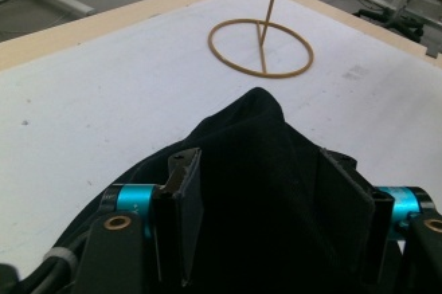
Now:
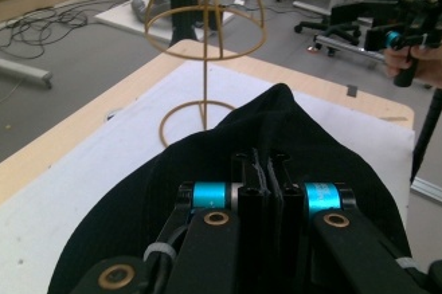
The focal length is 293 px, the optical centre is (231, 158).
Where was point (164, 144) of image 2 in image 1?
[212, 50]
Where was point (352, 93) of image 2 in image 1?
[432, 54]
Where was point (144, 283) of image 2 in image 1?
on the gripper
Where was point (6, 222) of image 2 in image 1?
[18, 82]
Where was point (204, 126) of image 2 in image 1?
[260, 46]
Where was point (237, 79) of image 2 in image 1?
[302, 11]
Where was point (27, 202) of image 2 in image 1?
[47, 69]
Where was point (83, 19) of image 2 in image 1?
out of view
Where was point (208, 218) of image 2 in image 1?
on the gripper
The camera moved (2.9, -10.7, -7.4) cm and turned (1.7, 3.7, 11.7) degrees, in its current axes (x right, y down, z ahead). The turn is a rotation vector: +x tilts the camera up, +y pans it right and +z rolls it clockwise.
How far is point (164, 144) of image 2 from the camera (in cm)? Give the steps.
Same point in image 1: (212, 50)
Lens distortion: small
Without the rotation = (212, 50) rotated by (-1.7, -3.7, -11.7) degrees = (173, 67)
Disparity in y = 67 - 144 = -77 px
Pixels from centre = 67 - 158 = -91 px
Depth = (focal length * move down - pixels from centre * move ahead) / disparity = (293 * (-10.7) - (-91) * (-7.4)) / (-77) = (-3135.1 - 673.4) / (-77) = -3808.5 / (-77) = 49.5 cm
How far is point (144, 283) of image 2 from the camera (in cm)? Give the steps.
Same point in image 1: it moves with the camera, so can't triangulate
Depth ~ 5.4 cm
